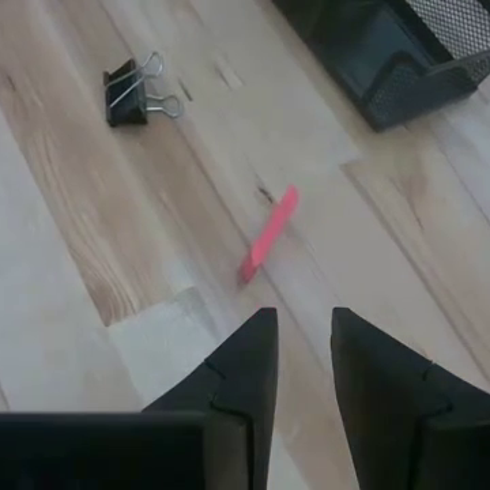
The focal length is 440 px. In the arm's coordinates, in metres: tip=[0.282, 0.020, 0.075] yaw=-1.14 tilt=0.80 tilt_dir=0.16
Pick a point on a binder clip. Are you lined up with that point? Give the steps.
Binder clip: at (129, 102)
Spot straight below the gripper: (229, 371)
Gap right in the picture ≈ -0.058 m
Gap up in the picture ≈ 0.131 m
Picture right, in the arm's axes = (cos(yaw), sin(yaw)) = (cos(-1.14), sin(-1.14)) = (0.418, -0.909)
Picture up, in the arm's axes = (-sin(yaw), cos(yaw)) = (0.909, 0.418)
Move = gap right · picture right + gap up · picture up = -0.058 · (0.418, -0.909) + 0.131 · (0.909, 0.418) = (0.095, 0.107) m
New position = tip + move = (0.282, 0.020) + (0.095, 0.107) = (0.377, 0.127) m
Distance to move = √(0.095² + 0.107²) = 0.143 m
Lined up (within 0.02 m)? 0.143 ≥ 0.02, so no
